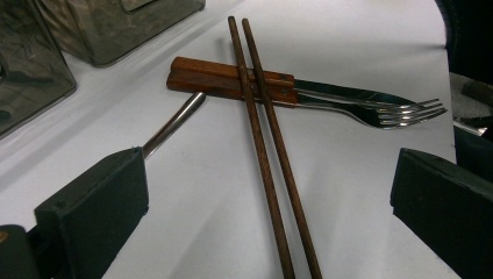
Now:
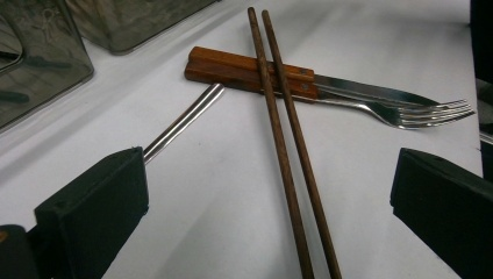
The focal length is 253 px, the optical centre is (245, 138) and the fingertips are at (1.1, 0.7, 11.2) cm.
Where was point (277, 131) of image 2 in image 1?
[257, 137]
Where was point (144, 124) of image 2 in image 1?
[128, 136]
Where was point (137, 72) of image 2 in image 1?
[120, 84]
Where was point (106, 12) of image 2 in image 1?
[86, 25]
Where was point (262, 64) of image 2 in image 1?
[242, 71]
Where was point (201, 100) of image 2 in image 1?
[184, 109]
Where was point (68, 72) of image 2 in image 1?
[50, 87]
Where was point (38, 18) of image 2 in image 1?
[18, 34]
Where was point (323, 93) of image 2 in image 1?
[303, 97]
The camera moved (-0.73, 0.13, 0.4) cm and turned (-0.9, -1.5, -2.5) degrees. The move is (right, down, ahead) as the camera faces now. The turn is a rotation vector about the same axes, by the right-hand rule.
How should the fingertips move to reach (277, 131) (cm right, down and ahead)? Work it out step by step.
Match in image 1: (257, 137)
Lens distortion: small
Without the rotation = (257, 137) rotated by (0.9, 1.5, 2.5) degrees = (264, 134)
Disparity in x = 264 − 277 = -13 px
Pixels from centre = 264 − 245 = 19 px
Depth = (focal length × move right − pixels from centre × move ahead) ÷ disparity = (253 × (-0.73) − 19 × 0.4) ÷ (-13) = (-184.69 − 7.6) ÷ (-13) = -192.29 ÷ (-13) = 14.8 cm
Right of the camera = (x − centre x) × depth ÷ focal length = (277 − 245) × 14.8 ÷ 253 = 1.9 cm
Down from the camera = (y − centre y) × depth ÷ focal length = (131 − 138) × 14.8 ÷ 253 = -0.4 cm
Offset = (right, down, depth) − fingertips = (1.9, -0.4, 14.8) − (1.1, 0.7, 11.2) = (0.8, -1.1, 3.6) cm
Between the fingers? no
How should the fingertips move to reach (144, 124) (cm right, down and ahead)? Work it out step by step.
Match in image 1: (128, 136)
Lens distortion: small
Without the rotation = (128, 136) rotated by (0.9, 1.5, 2.5) degrees = (136, 127)
Disparity in x = 136 − 144 = -8 px, too small to triangulate
Estimated depth ≈ 15.5 cm
Right of the camera = (x − centre x) × depth ÷ focal length = (144 − 245) × 15.5 ÷ 253 = -6.2 cm
Down from the camera = (y − centre y) × depth ÷ focal length = (124 − 138) × 15.5 ÷ 253 = -0.9 cm
Offset = (right, down, depth) − fingertips = (-6.2, -0.9, 15.5) − (1.1, 0.7, 11.2) = (-7.3, -1.6, 4.3) cm
Between the fingers? no
